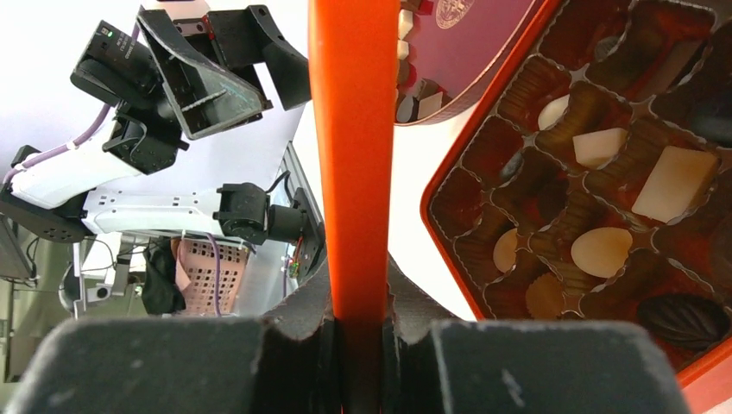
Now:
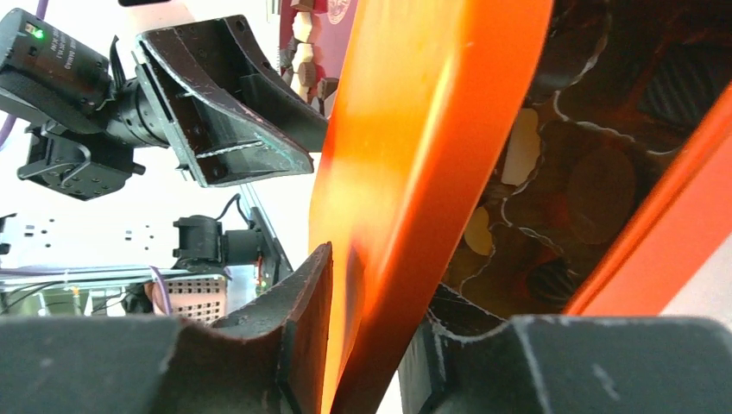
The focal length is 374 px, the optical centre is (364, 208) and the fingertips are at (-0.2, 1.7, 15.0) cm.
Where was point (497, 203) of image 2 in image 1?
[647, 231]
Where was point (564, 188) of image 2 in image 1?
[708, 233]
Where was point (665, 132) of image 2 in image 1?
out of view
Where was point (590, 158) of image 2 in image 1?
out of view
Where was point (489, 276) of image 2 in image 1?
[604, 295]
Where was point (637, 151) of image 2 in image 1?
out of view
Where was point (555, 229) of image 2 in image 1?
[696, 267]
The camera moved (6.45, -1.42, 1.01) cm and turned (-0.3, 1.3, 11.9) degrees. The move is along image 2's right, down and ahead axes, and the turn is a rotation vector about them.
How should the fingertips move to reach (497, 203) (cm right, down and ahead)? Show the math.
In image 1: (647, 231)
Lens distortion: small
Corrected for the turn = (647, 231) rotated by (0.3, -1.3, -11.9) degrees = (632, 172)
Disparity in x = 632 - 497 = 135 px
Pixels from centre = 632 - 364 = 268 px
Depth = (focal length × move right - pixels from centre × move ahead) / disparity = (374 × 6.45 - 268 × 1.01) / 135 = (2412.3 - 270.68) / 135 = 2141.62 / 135 = 15.9 cm
Right of the camera = (x - centre x) × depth / focal length = (497 - 364) × 15.9 / 374 = 5.7 cm
Down from the camera = (y - centre y) × depth / focal length = (203 - 208) × 15.9 / 374 = -0.2 cm
From the fingertips = (right, down, depth) - fingertips = (5.7, -0.2, 15.9) - (-0.2, 1.7, 15.0) = (5.9, -1.9, 0.9) cm
Between the fingers? no
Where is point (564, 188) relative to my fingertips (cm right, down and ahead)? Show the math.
In image 1: (708, 233)
Lens distortion: small
Corrected for the turn = (708, 233) rotated by (0.3, -1.3, -11.9) degrees = (690, 161)
Disparity in x = 690 - 564 = 126 px
Pixels from centre = 690 - 364 = 326 px
Depth = (focal length × move right - pixels from centre × move ahead) / disparity = (374 × 6.45 - 326 × 1.01) / 126 = (2412.3 - 329.26) / 126 = 2083.04 / 126 = 16.5 cm
Right of the camera = (x - centre x) × depth / focal length = (564 - 364) × 16.5 / 374 = 8.8 cm
Down from the camera = (y - centre y) × depth / focal length = (188 - 208) × 16.5 / 374 = -0.9 cm
From the fingertips = (right, down, depth) - fingertips = (8.8, -0.9, 16.5) - (-0.2, 1.7, 15.0) = (9.0, -2.6, 1.5) cm
Between the fingers? no
